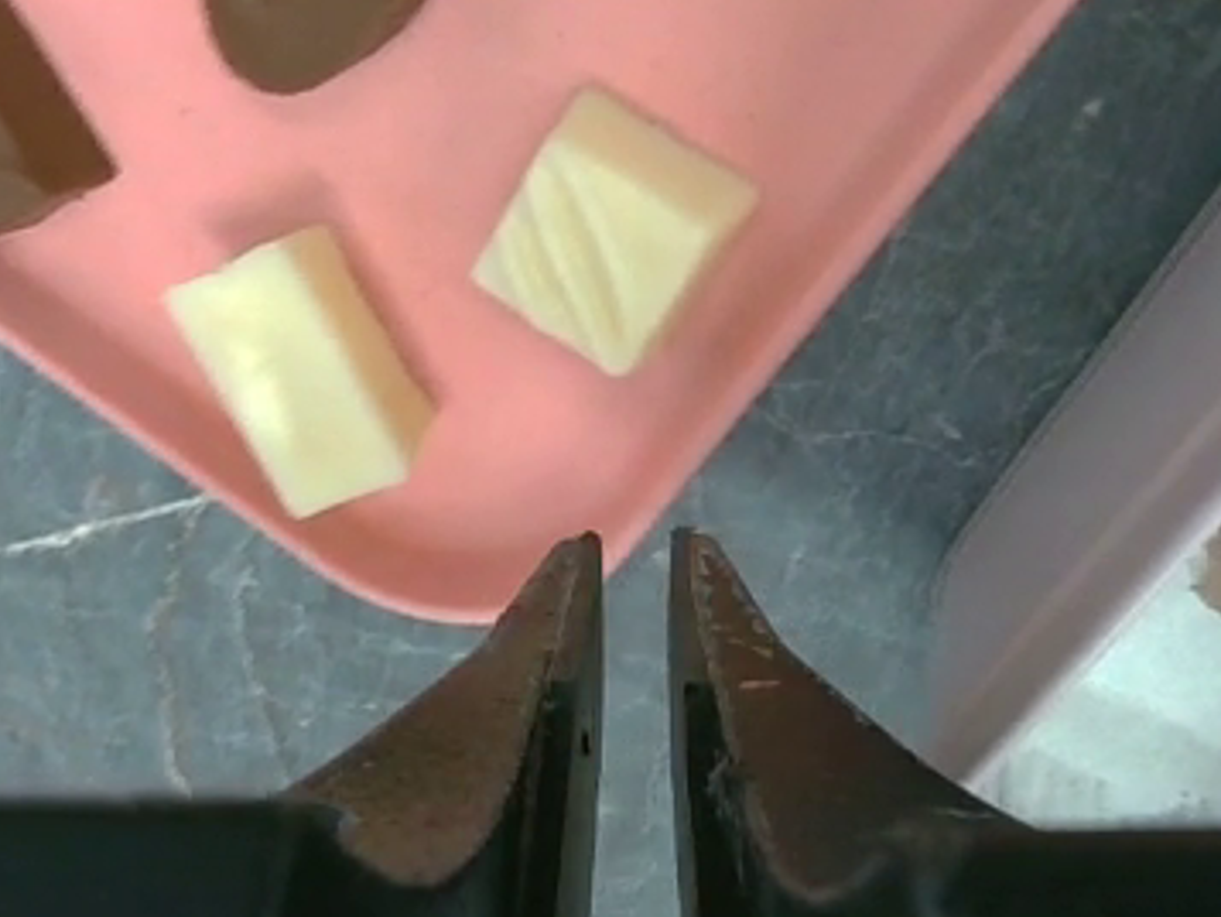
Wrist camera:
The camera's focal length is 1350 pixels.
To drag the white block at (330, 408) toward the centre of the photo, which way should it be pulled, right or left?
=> right
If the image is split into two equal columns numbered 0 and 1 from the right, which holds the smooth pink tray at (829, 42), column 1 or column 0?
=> column 0
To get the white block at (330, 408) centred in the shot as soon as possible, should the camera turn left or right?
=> left
